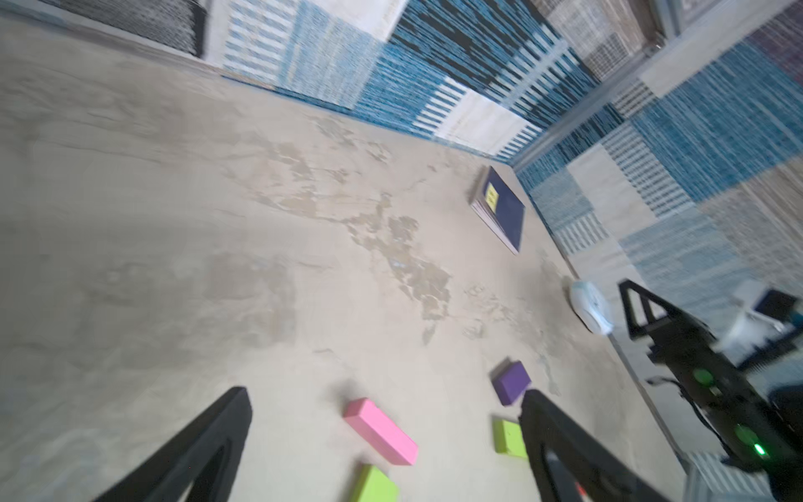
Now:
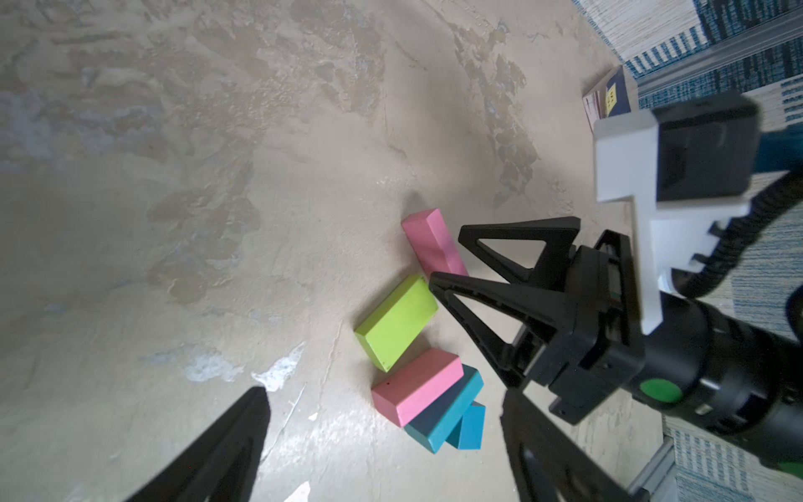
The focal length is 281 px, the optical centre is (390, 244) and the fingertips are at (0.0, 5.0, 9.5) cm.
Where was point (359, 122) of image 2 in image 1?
[282, 348]
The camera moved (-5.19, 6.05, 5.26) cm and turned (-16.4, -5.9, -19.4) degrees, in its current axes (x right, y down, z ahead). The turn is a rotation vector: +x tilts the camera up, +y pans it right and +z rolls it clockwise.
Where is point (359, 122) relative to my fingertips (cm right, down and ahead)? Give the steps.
Match in image 1: (282, 348)
Lens distortion: small, but non-square pixels can throw off triangulation
Depth by eye: about 19.2 cm
Right of the camera: about -2.1 cm
Down from the camera: about -7.8 cm
From the fingertips = (right, down, depth) - fingertips = (-2.1, -7.8, 19.2) - (0.0, 5.0, 9.5) = (-2.1, -12.8, 9.7) cm
Between the fingers? no
